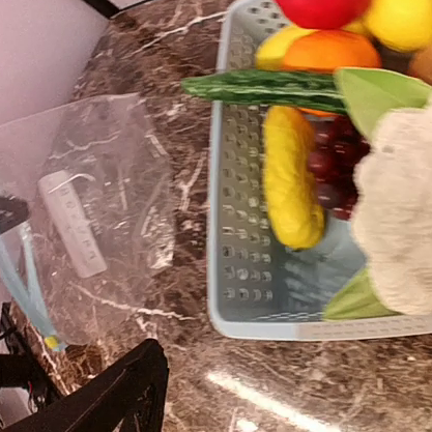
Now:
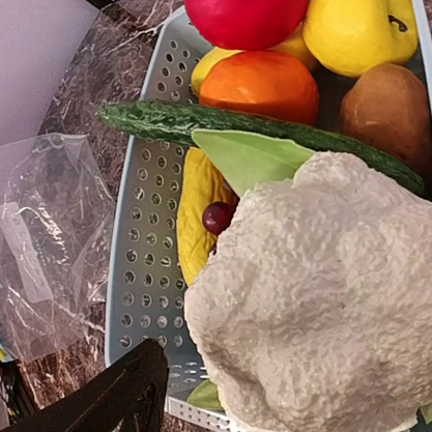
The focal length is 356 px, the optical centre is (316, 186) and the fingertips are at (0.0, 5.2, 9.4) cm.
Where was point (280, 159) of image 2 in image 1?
[396, 98]
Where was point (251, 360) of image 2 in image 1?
out of view
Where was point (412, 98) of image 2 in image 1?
out of view
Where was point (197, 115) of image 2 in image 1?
[296, 77]
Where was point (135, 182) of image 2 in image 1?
[225, 144]
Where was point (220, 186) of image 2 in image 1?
[307, 142]
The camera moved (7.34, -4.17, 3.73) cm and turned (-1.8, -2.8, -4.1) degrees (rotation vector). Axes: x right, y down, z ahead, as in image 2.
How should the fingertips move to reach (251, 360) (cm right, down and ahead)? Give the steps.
Match in image 1: out of view, so can't triangulate
Estimated depth ≈ 8.8 cm
Right of the camera ≈ -1.8 cm
Down from the camera ≈ 4.7 cm
Offset = (right, down, depth) - fingertips = (-1.8, 4.7, 8.8) - (0.0, 5.2, 9.4) = (-1.8, -0.5, -0.6) cm
Would closing now pinch that exact spot? yes
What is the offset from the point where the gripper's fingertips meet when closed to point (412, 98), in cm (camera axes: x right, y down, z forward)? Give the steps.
Match in image 1: out of view, so can't triangulate
Estimated depth ≈ 17.6 cm
Right of the camera ≈ 5.0 cm
Down from the camera ≈ -4.5 cm
Offset = (right, down, depth) - fingertips = (5.0, -4.5, 17.6) - (0.0, 5.2, 9.4) = (5.0, -9.7, 8.2) cm
Would closing now pinch that exact spot? no
